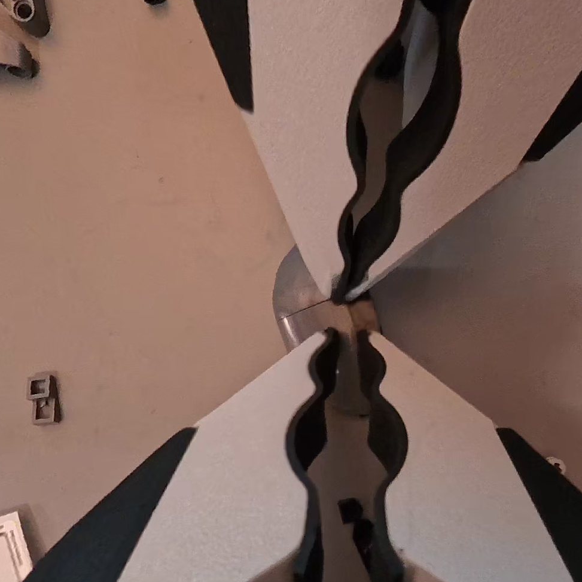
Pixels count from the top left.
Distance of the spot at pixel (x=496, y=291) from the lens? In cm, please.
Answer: About 16.1 cm.
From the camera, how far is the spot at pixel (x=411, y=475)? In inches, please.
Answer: About 3.0 in.
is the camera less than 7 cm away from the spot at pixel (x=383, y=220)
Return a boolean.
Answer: False
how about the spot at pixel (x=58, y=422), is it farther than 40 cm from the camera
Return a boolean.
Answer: False
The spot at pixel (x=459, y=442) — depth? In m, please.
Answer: About 0.084 m.
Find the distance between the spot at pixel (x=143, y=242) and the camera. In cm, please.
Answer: About 18.0 cm.
